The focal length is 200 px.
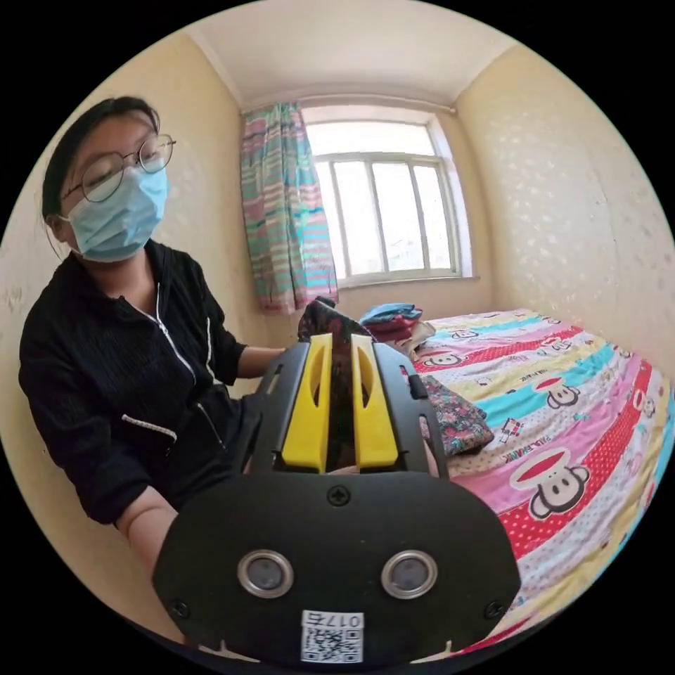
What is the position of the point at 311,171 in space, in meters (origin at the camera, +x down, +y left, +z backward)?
(-1.524, 0.236, -1.326)

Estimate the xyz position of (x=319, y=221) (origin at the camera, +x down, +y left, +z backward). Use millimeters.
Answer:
(-1026, 153, -1448)

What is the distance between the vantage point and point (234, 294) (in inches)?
53.31

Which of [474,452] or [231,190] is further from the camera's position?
[231,190]

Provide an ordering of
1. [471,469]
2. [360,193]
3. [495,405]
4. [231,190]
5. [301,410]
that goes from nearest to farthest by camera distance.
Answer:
[301,410], [471,469], [495,405], [231,190], [360,193]

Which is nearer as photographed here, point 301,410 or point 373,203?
point 301,410

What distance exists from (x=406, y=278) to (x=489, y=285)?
96.5cm

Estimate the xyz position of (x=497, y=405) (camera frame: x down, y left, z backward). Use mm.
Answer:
(182, -488, -469)

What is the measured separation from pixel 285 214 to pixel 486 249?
1974mm

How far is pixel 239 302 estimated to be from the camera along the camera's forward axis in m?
1.417

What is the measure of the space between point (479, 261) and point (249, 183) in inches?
93.76

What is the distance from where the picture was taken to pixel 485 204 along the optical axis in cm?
139.9

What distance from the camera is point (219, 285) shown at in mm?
1155

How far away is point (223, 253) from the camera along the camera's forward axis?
1.210 meters

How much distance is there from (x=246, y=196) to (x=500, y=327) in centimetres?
234.0

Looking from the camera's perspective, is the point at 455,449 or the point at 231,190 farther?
the point at 231,190

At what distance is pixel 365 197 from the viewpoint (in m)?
1.650

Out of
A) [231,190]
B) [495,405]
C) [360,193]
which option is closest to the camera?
[495,405]

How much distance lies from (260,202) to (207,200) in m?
0.573

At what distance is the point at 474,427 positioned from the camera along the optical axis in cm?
36.0

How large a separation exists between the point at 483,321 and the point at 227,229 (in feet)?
6.673

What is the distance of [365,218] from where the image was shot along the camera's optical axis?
1716 mm

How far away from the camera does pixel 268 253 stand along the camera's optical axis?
151.3cm
